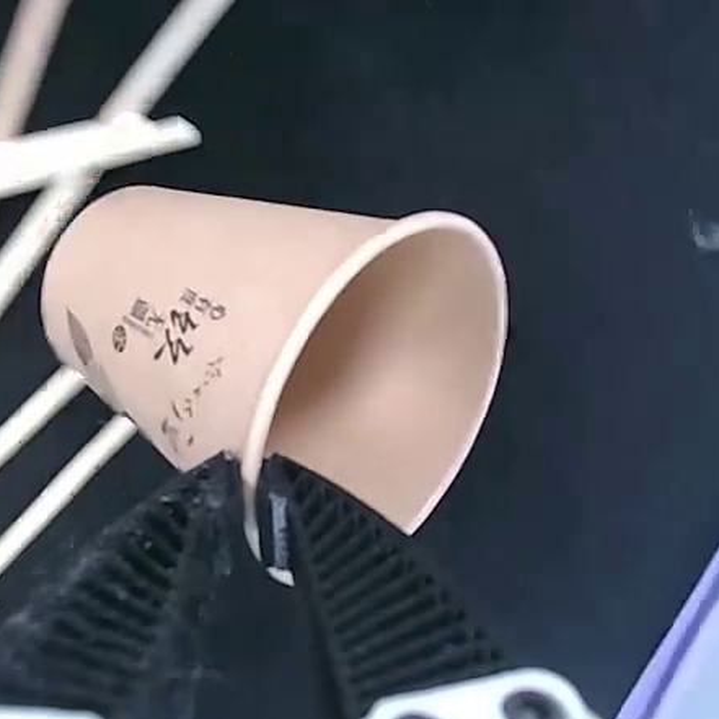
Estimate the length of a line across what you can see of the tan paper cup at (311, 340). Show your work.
Real span ≈ 12.8 cm
Edge pixels: (46, 268), (493, 390)
Apparent span = √((493 − 46)² + (390 − 268)²) = 463 px
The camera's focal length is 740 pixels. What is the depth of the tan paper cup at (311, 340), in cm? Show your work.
Distance from the camera = focal length × real span / apparent span = 740 × 12.8 / 463 = 20.5 cm
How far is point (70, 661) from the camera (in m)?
0.09
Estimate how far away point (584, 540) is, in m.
0.32
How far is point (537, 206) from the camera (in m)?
0.28
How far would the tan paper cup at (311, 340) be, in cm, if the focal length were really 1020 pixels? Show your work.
Distance from the camera = focal length × real span / apparent span = 1020 × 12.8 / 463 = 28.2 cm
